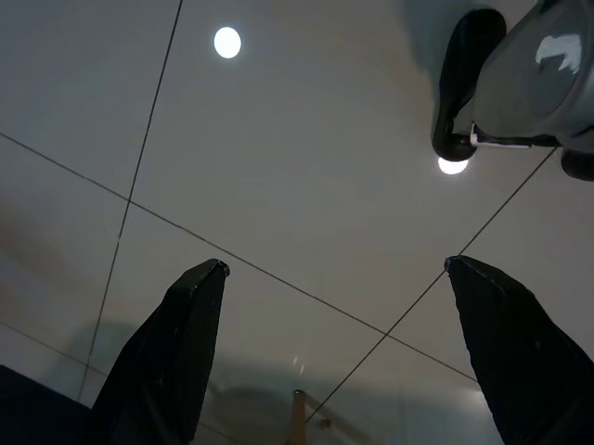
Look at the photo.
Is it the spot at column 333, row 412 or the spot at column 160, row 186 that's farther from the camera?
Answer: The spot at column 333, row 412
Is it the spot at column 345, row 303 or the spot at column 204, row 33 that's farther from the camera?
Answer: The spot at column 345, row 303
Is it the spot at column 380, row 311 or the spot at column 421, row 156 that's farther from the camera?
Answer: The spot at column 380, row 311
